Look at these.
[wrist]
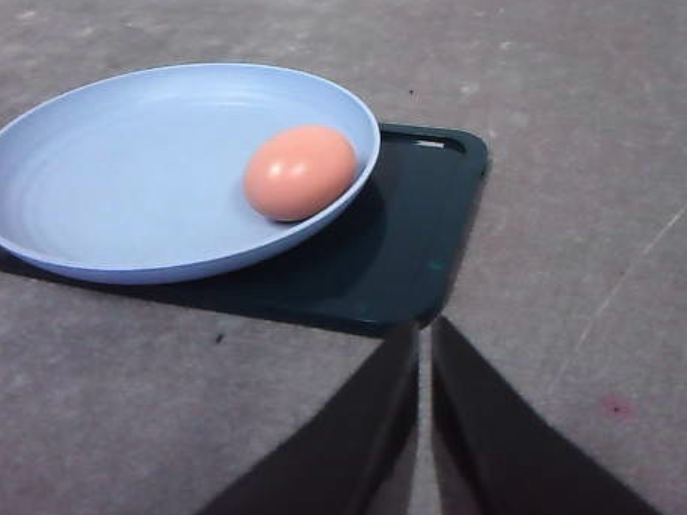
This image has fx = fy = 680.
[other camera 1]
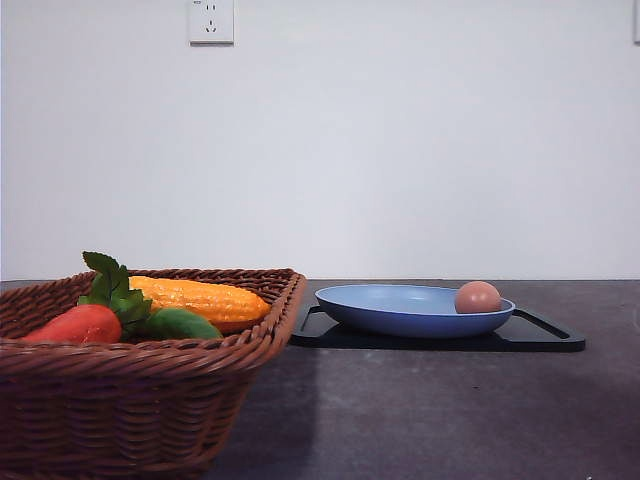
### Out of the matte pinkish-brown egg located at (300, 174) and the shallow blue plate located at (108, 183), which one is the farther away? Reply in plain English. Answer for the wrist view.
The more distant is the shallow blue plate.

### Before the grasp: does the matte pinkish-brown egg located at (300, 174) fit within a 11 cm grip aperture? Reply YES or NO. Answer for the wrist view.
YES

